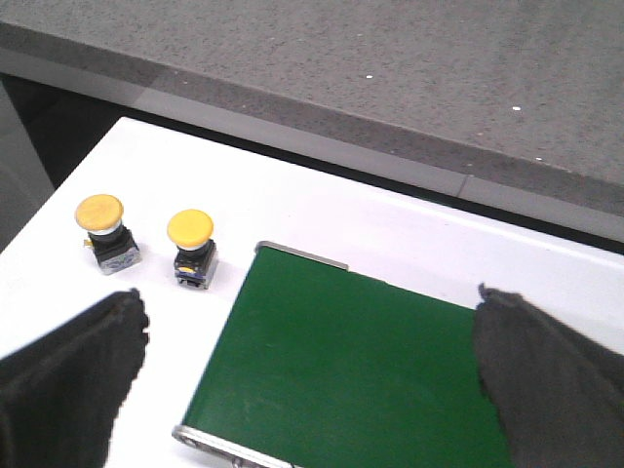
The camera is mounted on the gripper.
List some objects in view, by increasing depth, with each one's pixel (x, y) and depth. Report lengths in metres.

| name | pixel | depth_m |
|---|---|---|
| green tray | [314, 363] | 0.341 |
| small bottle | [191, 230] | 0.395 |
| small bottle | [114, 248] | 0.425 |

